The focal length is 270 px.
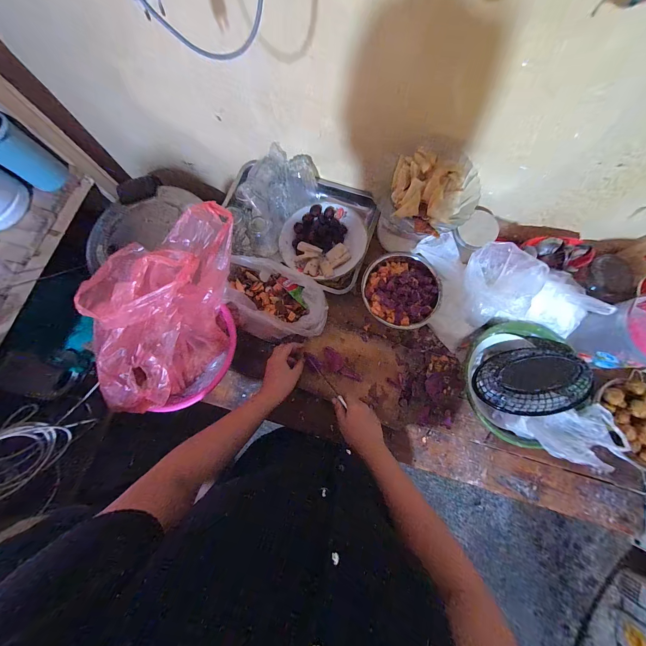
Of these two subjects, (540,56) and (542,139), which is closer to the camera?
(540,56)

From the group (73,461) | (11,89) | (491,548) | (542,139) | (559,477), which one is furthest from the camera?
(491,548)

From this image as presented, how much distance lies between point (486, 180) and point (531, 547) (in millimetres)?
1563

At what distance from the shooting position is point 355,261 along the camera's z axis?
25.63 inches

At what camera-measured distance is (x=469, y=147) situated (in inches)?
20.41

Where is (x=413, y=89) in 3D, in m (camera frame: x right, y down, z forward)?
(0.158, -0.406, 0.473)

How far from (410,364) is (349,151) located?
499 mm

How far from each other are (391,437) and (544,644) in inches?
59.07

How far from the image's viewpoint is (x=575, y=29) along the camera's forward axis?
0.35 metres

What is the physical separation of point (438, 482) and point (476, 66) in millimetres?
1422

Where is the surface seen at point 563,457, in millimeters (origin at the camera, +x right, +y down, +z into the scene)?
(423, 236, 478)

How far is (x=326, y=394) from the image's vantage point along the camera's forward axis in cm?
59.7

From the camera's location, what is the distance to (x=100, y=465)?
113.6cm

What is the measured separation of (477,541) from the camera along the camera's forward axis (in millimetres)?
1221

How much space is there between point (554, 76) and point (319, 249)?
1.556 feet

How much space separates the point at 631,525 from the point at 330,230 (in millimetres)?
900

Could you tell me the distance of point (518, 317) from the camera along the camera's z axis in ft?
1.86

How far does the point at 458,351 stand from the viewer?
62.7 centimetres

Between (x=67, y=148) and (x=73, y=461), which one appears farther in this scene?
(x=73, y=461)

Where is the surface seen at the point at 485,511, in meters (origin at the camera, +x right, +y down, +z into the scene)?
(0.741, 0.859, 1.242)

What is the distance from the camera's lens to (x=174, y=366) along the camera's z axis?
51.1 centimetres

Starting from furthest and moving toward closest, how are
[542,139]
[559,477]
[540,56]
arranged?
[559,477] > [542,139] > [540,56]

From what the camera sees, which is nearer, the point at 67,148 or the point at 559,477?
the point at 559,477
